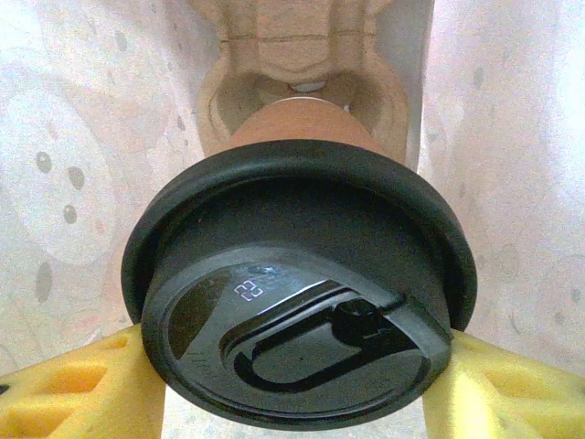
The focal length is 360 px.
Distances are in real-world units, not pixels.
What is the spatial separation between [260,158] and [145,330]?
0.152 feet

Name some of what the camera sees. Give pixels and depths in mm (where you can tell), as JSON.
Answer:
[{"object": "bag", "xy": [55, 137], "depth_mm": 254}, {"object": "lidded cup", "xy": [302, 274], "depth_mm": 72}, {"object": "carrier", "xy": [302, 46]}]

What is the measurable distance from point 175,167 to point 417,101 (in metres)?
0.17

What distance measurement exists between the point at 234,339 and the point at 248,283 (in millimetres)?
16

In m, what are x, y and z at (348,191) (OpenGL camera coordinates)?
(0.013, 0.006, -0.081)

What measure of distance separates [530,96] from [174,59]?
0.669ft

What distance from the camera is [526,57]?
186 millimetres

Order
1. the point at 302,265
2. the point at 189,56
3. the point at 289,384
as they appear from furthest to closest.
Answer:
the point at 189,56
the point at 289,384
the point at 302,265

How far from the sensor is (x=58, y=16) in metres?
0.21

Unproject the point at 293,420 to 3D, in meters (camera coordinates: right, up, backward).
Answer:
(0.001, -0.056, -0.100)

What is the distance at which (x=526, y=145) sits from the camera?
0.21 m

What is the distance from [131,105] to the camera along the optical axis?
0.763 ft

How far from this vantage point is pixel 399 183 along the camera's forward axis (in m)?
0.08

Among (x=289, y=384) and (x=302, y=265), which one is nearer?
(x=302, y=265)

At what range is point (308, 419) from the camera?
99 millimetres

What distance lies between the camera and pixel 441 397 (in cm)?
8.2

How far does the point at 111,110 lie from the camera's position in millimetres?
237

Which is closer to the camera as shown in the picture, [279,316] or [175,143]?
[279,316]
